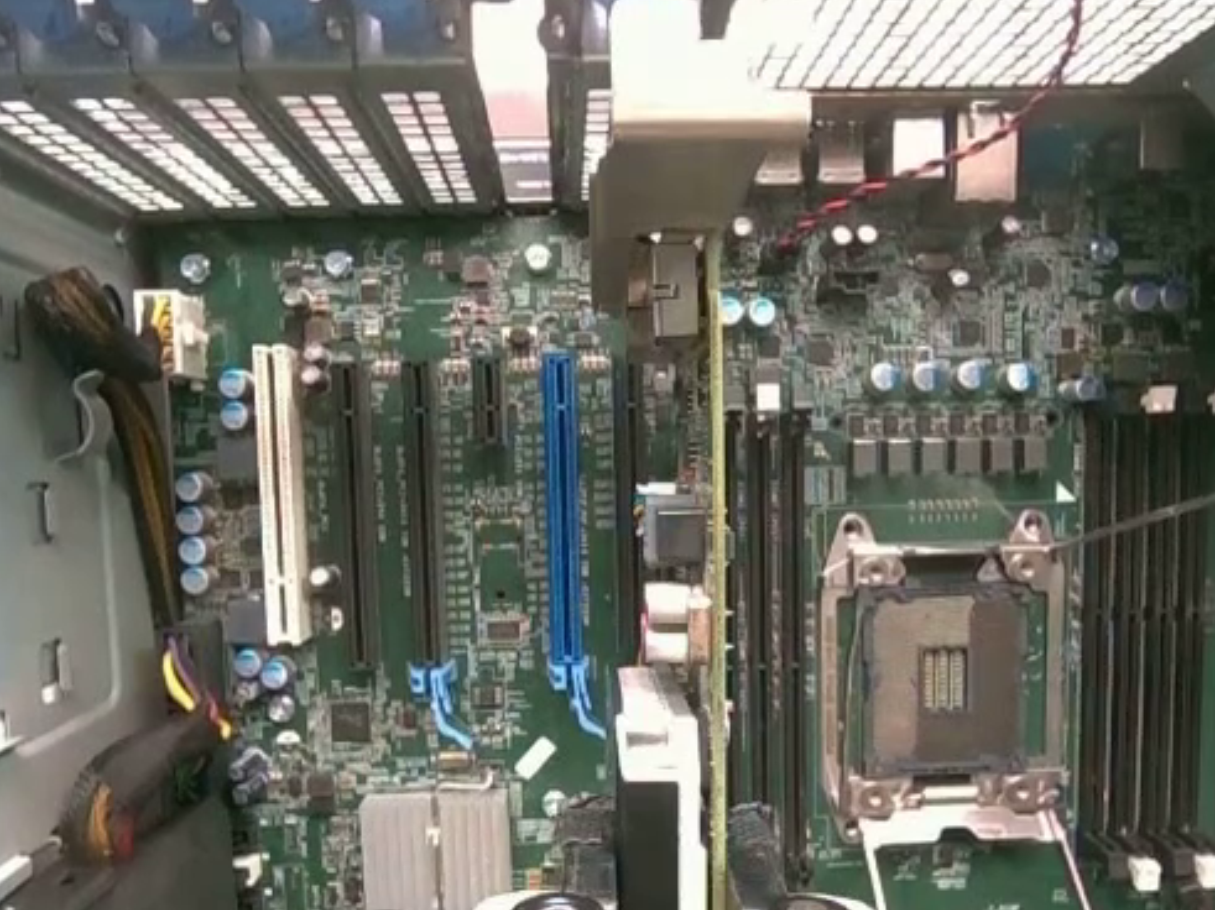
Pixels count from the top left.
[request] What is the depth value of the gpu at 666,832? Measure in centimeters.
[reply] Roughly 12.3cm from the viewpoint.
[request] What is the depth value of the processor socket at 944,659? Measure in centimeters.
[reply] Roughly 30.1cm from the viewpoint.
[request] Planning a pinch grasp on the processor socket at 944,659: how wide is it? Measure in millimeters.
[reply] Close to 77mm.
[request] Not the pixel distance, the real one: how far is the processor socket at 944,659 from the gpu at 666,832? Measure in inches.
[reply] Best guess: 8.0in.
